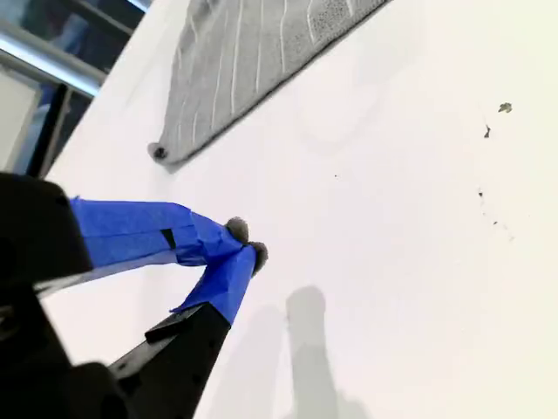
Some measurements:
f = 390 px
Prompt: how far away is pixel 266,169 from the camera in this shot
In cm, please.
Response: That's 21.6 centimeters.

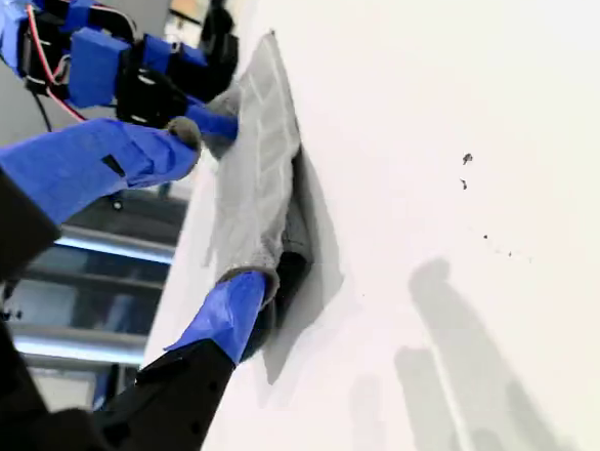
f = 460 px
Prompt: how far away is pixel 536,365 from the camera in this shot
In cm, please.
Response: That's 11.3 centimeters.

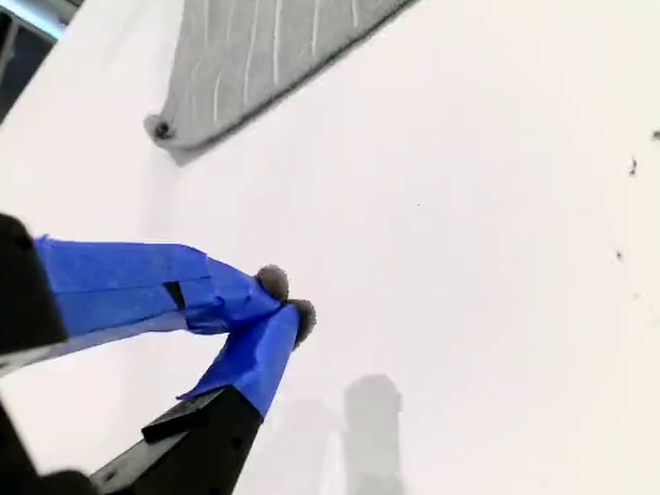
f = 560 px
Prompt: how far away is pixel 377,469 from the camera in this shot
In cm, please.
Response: That's 15.6 centimeters.

